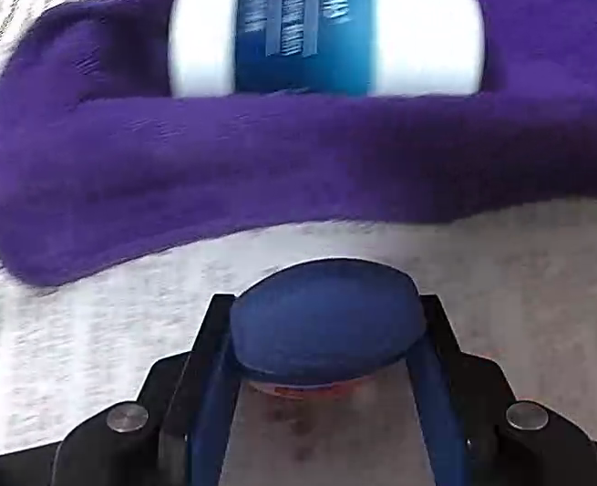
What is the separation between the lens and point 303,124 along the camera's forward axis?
11.5 cm

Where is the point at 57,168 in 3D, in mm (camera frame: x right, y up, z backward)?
(-53, 15, -114)

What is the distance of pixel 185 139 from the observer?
0.375 ft

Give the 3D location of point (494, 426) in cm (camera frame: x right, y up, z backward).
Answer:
(3.0, -2.9, -8.0)

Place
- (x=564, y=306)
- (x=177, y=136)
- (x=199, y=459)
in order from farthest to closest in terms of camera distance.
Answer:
(x=564, y=306), (x=177, y=136), (x=199, y=459)

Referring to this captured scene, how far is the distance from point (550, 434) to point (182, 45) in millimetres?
111

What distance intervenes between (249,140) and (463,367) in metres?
0.06

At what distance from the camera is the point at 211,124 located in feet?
0.37

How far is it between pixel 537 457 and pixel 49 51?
12.8 centimetres

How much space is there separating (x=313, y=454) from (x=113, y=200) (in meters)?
0.07

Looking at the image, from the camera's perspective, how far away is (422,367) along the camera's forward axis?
10.0 centimetres

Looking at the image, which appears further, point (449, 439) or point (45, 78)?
point (45, 78)

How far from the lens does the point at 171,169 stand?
0.12 metres

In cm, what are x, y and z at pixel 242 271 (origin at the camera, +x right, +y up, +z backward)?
(-1.4, -0.7, -13.8)

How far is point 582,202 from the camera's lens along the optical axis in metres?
0.15

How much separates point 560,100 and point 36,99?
0.12 meters

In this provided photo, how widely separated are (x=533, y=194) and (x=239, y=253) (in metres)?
0.08

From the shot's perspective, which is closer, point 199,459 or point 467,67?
point 199,459

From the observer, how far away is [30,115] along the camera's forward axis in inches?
4.45

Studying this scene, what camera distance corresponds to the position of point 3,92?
11.7 cm

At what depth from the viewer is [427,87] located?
12.7 centimetres

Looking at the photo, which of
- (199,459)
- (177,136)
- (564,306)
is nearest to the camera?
(199,459)

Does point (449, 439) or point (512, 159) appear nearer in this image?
point (449, 439)
